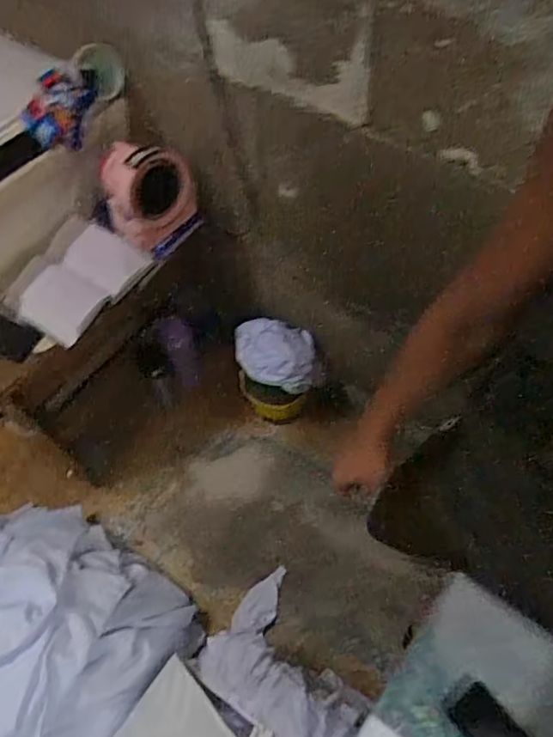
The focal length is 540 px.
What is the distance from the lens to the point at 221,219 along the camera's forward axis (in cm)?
122.6

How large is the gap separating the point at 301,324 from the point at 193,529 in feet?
1.970

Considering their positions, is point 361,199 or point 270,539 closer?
point 361,199

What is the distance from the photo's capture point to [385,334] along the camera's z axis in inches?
54.23

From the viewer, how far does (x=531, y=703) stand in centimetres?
53.4

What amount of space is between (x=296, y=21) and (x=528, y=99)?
33.7 centimetres

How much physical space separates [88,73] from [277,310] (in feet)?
2.155

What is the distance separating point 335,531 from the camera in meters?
1.383

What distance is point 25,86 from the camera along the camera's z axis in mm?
1324

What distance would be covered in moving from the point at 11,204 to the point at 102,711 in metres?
0.999

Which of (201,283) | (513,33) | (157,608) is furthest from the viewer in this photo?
(201,283)

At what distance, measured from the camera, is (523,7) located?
0.621 metres

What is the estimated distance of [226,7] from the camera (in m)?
0.780

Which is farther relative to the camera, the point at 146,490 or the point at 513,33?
the point at 146,490

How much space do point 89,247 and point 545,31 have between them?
0.923m

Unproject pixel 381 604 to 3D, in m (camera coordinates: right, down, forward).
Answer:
(0.248, 0.556, 1.284)

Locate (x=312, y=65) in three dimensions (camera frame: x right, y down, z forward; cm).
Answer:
(5.4, -45.9, 82.5)

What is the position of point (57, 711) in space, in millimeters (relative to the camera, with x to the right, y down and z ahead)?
(-408, 641, 1017)

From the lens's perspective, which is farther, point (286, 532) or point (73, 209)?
point (286, 532)

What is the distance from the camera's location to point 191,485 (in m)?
1.462

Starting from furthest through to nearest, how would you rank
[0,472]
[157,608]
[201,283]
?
[0,472] > [201,283] > [157,608]

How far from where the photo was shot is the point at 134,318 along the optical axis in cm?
136.7

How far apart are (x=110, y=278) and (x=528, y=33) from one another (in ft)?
3.027
